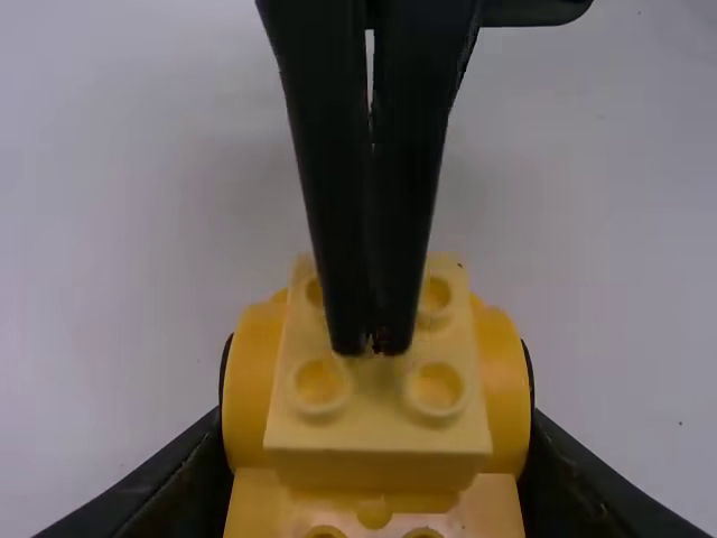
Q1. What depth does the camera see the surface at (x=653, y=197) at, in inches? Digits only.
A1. 6.1

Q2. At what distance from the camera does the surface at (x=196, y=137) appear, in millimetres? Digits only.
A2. 171

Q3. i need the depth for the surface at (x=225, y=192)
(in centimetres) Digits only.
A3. 15.3

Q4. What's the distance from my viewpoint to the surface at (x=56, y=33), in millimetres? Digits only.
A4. 221

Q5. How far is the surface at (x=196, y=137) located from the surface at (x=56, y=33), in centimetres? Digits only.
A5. 12.5

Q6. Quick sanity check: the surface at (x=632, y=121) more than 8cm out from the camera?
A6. Yes

